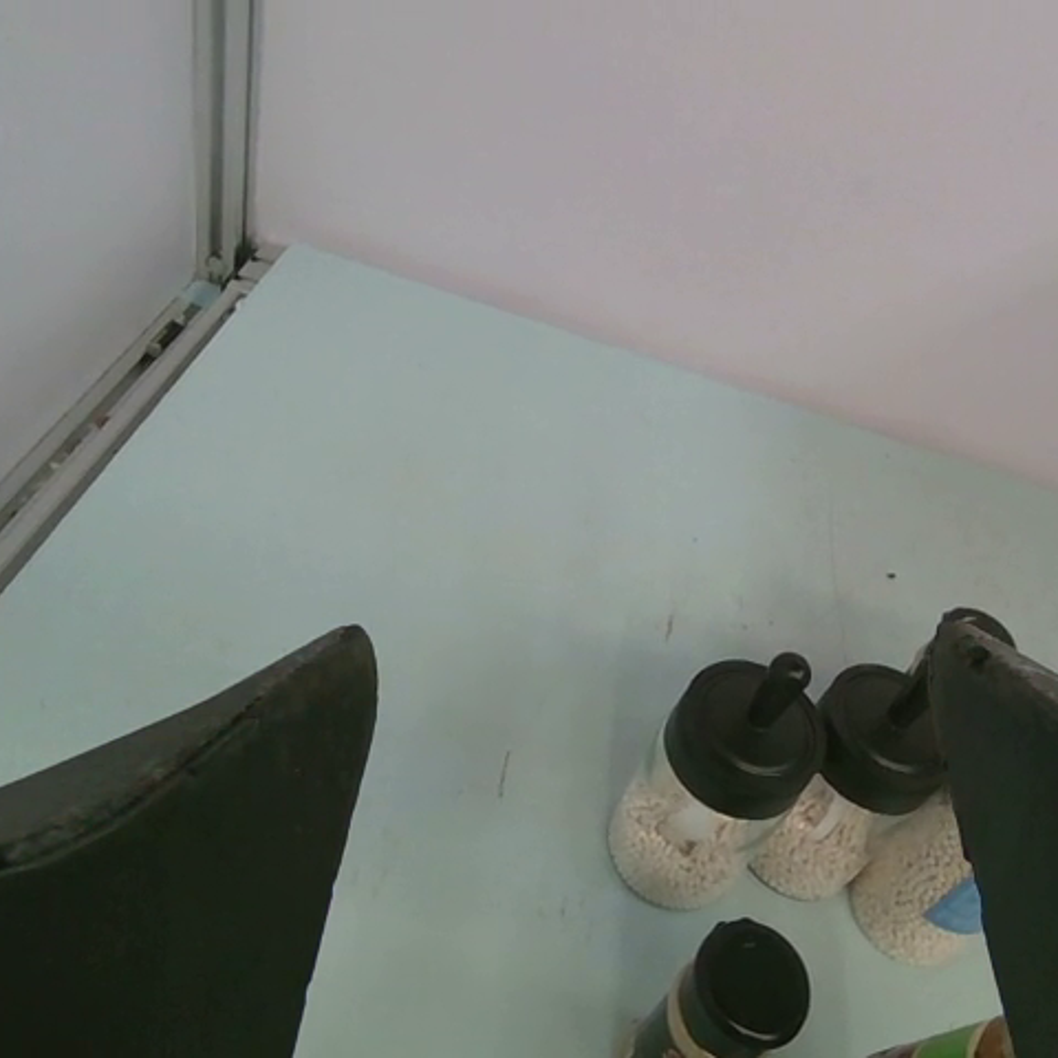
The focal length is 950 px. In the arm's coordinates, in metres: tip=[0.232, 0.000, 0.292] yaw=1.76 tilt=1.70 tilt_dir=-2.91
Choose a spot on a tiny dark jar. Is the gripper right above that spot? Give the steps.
Tiny dark jar: at (724, 992)
Spot straight below the gripper: below the picture
Gap right in the picture ≈ 0.080 m
Gap up in the picture ≈ 0.023 m
Picture right, in the arm's axes = (cos(yaw), sin(yaw)) = (cos(1.76), sin(1.76)) = (-0.188, 0.982)
Picture up, in the arm's axes = (-sin(yaw), cos(yaw)) = (-0.982, -0.188)
Move = gap right × picture right + gap up × picture up = 0.080 × (-0.188, 0.982) + 0.023 × (-0.982, -0.188) = (-0.038, 0.074) m
Goal = tip + move = (0.232, 0.000) + (-0.038, 0.074) = (0.194, 0.074) m
Distance to move = √((-0.038)² + 0.074²) = 0.083 m
Lined up (within 0.02 m)? 0.083 ≥ 0.02, so no
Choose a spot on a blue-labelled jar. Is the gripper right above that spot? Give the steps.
Blue-labelled jar: at (918, 898)
Spot straight below the gripper: below the picture
Gap right in the picture ≈ 0.196 m
Gap up in the picture ≈ 0.098 m
Picture right, in the arm's axes = (cos(yaw), sin(yaw)) = (cos(1.76), sin(1.76)) = (-0.188, 0.982)
Picture up, in the arm's axes = (-sin(yaw), cos(yaw)) = (-0.982, -0.188)
Move = gap right × picture right + gap up × picture up = 0.196 × (-0.188, 0.982) + 0.098 × (-0.982, -0.188) = (-0.133, 0.174) m
Goal = tip + move = (0.232, 0.000) + (-0.133, 0.174) = (0.099, 0.174) m
Distance to move = √((-0.133)² + 0.174²) = 0.219 m
Lined up (within 0.02 m)? 0.219 ≥ 0.02, so no
